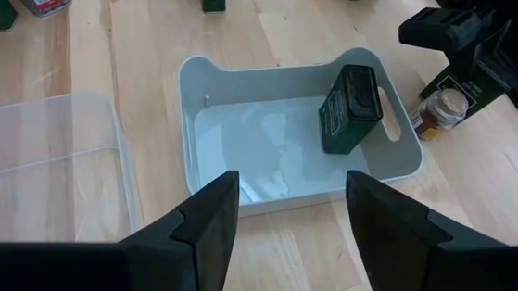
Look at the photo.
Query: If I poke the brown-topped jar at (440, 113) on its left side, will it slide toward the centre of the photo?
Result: no
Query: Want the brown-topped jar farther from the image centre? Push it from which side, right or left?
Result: left
